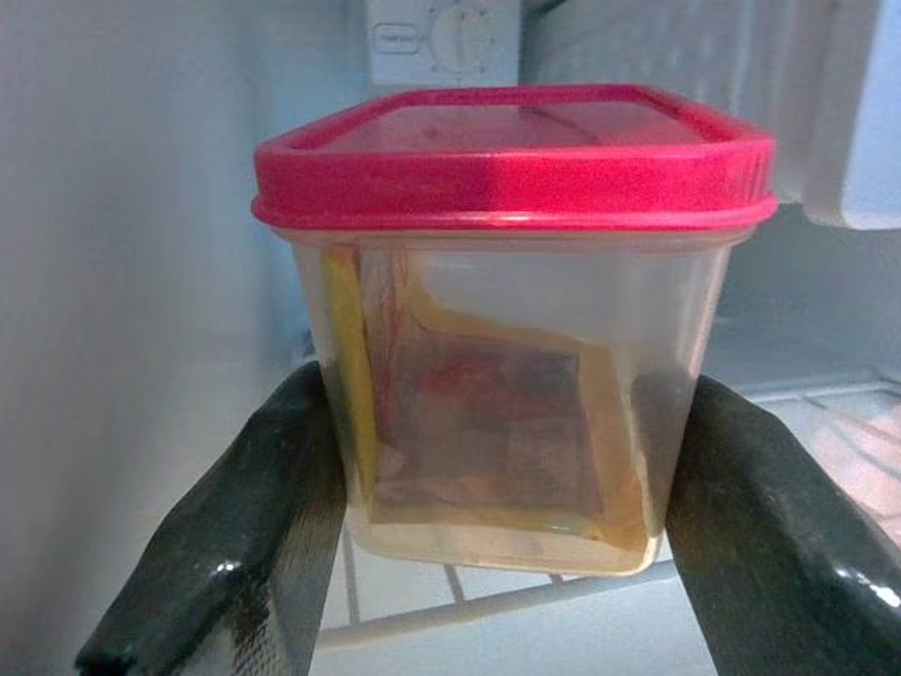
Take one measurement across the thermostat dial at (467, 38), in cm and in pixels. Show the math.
True size ≈ 3.8 cm
Opposite edges: (430, 38), (493, 38)
Size in pixels = 493 − 430 = 63 px
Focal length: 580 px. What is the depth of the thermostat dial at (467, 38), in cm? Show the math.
Depth = focal length × true size ÷ size in pixels = 580 × 3.8 ÷ 63 = 35.0 cm
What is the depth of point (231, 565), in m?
0.058
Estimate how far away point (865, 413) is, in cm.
30.4
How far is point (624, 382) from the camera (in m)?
0.076
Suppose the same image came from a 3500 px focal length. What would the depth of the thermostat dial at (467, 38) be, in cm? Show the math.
Depth = focal length × true size ÷ size in pixels = 3500 × 3.8 ÷ 63 = 211.1 cm
